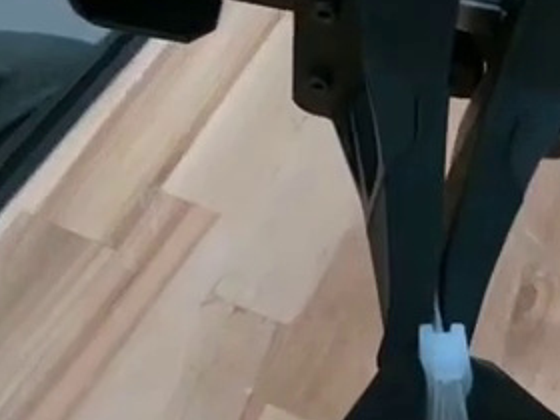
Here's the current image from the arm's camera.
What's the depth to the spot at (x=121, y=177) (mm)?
about 321mm
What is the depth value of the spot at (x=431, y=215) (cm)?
about 11.1cm
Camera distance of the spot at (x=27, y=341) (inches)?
about 10.7in
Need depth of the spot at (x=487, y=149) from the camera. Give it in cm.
about 11.4cm
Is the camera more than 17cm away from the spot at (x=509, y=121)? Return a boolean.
false
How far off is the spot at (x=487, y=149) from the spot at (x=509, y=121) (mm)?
about 7mm
